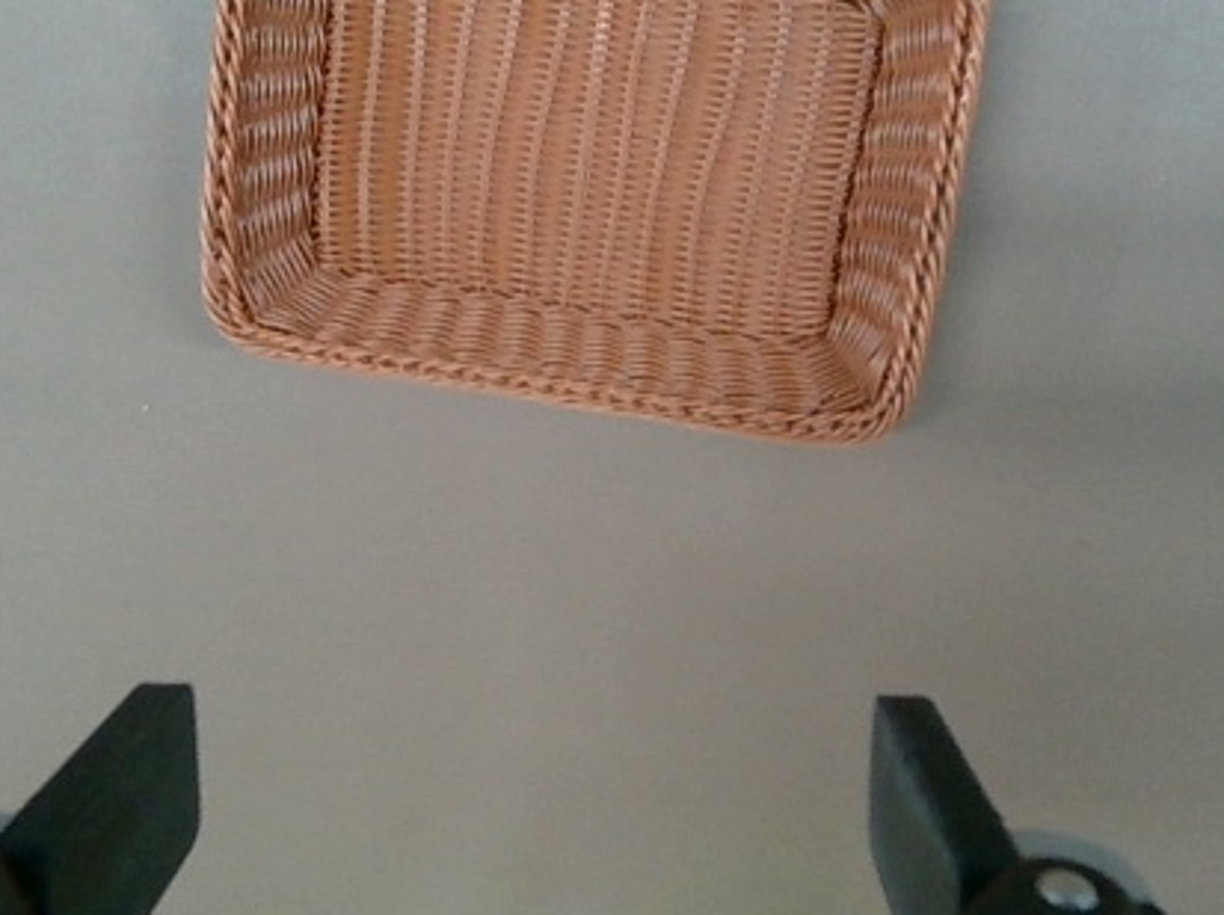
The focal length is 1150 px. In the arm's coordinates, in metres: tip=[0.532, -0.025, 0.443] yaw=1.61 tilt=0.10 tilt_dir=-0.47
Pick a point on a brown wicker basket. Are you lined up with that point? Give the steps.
Brown wicker basket: pixel (594, 134)
Where the gripper would land: (628, 297)
Gap right in the image ≈ -0.016 m
Gap up in the image ≈ 0.084 m
Image right, in the arm's axes = (cos(yaw), sin(yaw)) = (cos(1.61), sin(1.61)) = (-0.039, 0.999)
Image up, in the arm's axes = (-sin(yaw), cos(yaw)) = (-0.999, -0.039)
Move = gap right * image right + gap up * image up = -0.016 * (-0.039, 0.999) + 0.084 * (-0.999, -0.039) = (-0.083, -0.019) m
Target = tip + move = (0.532, -0.025) + (-0.083, -0.019) = (0.449, -0.044) m
Distance to move = sqrt((-0.083)^2 + (-0.019)^2) = 0.085 m
Lined up (within 0.02 m)? 0.085 >= 0.02, so no
